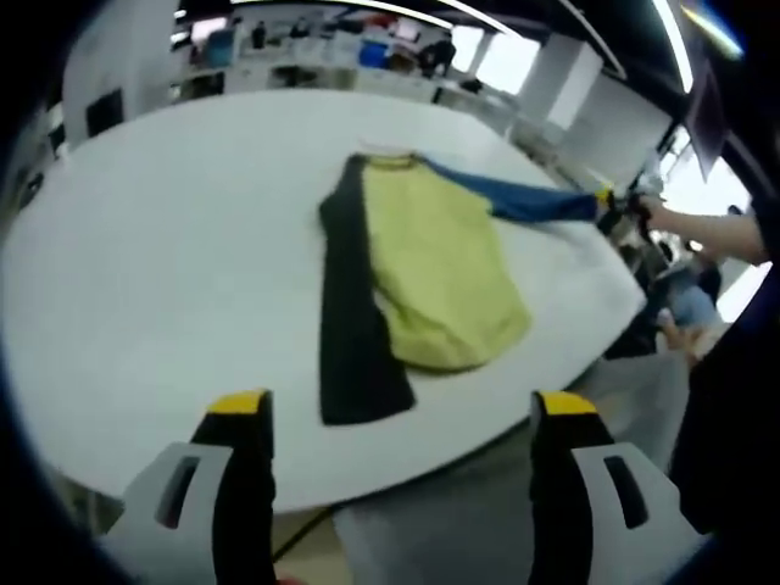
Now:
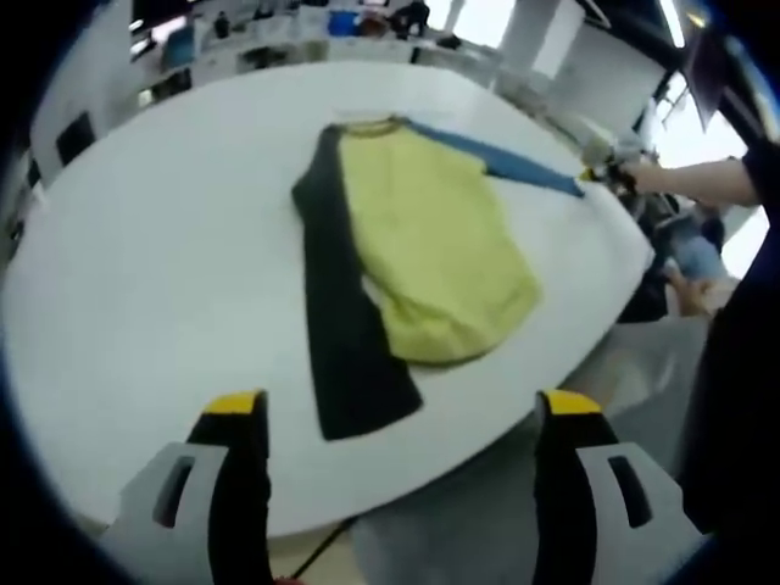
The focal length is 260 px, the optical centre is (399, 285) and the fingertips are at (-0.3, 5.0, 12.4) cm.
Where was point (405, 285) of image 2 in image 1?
[410, 298]
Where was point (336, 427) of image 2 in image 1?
[336, 414]
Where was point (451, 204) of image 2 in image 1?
[457, 237]
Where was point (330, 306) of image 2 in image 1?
[343, 310]
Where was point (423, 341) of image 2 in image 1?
[422, 347]
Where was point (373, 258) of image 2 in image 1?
[385, 274]
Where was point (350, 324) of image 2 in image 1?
[359, 328]
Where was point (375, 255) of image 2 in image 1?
[387, 271]
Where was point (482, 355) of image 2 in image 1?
[473, 368]
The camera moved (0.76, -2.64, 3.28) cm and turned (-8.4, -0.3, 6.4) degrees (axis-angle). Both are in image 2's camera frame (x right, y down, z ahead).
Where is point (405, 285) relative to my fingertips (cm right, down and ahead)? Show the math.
Same point in image 1: (410, 298)
Lens distortion: small
Without the rotation = (410, 298) rotated by (8.4, 0.3, -6.4) degrees = (411, 258)
Shift in y = 258 - 285 = -27 px
Pixels from centre = 258 - 285 = -27 px
Depth = (focal length · move down - pixels from centre · move ahead) / shift = (260 · (-2.64) - (-27) · 3.28) / (-27) = (-686.4 - (-88.56)) / (-27) = -597.84 / (-27) = 22.1 cm
Right of the camera = (x - centre x) · depth / focal length = (405 - 399) · 22.1 / 260 = 0.5 cm
Down from the camera = (y - centre y) · depth / focal length = (285 - 285) · 22.1 / 260 = 0.0 cm
Offset = (right, down, depth) - fingertips = (0.5, 0.0, 22.1) - (-0.3, 5.0, 12.4) = (0.8, -5.0, 9.7) cm
Would the fingertips close on that exact spot? no
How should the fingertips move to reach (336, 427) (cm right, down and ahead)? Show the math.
Same point in image 1: (336, 414)
Lens distortion: too large to triangulate
Depth by eye ≈ 17.7 cm
Right of the camera ≈ -4.9 cm
Down from the camera ≈ 11.2 cm
Offset = (right, down, depth) - fingertips = (-4.9, 11.2, 17.7) - (-0.3, 5.0, 12.4) = (-4.6, 6.2, 5.3) cm
Would the fingertips close on that exact spot? no
